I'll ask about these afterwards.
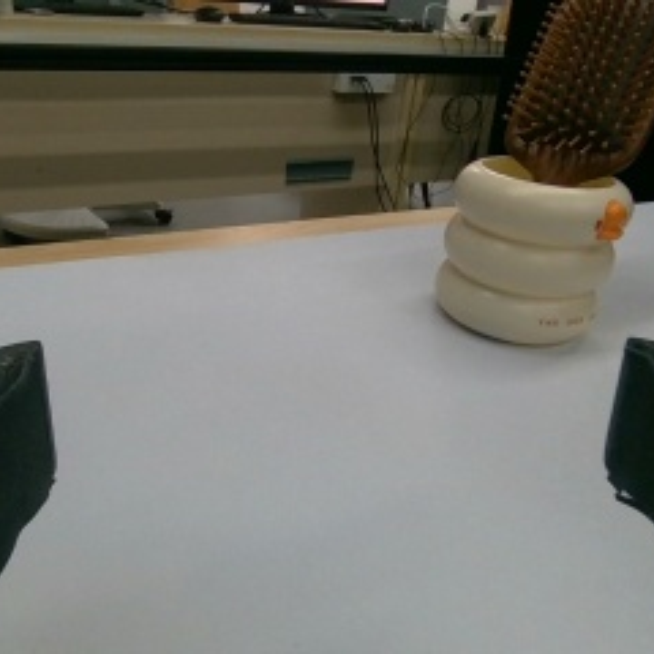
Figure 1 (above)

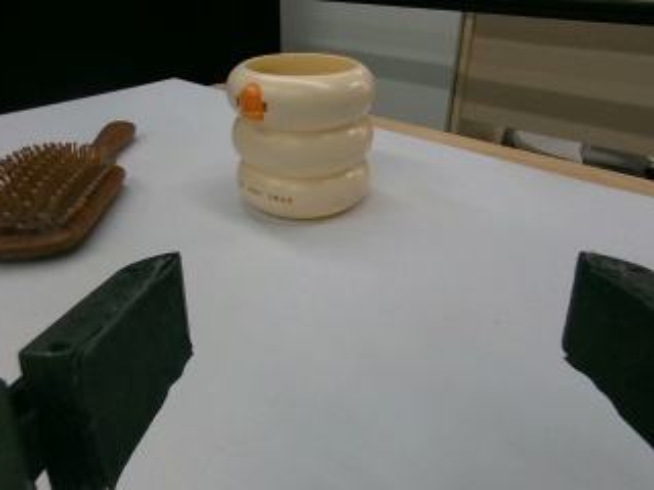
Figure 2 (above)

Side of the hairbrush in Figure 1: right.
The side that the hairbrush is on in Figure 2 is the left.
